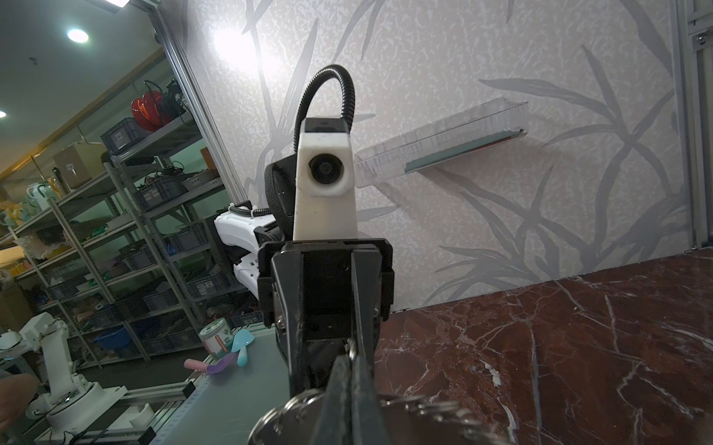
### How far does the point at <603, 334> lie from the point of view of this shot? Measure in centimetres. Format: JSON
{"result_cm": 41.1}

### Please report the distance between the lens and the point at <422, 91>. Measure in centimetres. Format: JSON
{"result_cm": 59.2}

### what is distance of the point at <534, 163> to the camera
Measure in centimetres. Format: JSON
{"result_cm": 58.0}

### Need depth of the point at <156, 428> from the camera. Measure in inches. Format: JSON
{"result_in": 23.9}

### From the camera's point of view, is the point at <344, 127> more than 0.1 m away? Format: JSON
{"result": true}

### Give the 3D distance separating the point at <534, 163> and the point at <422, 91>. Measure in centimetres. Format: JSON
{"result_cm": 30.2}

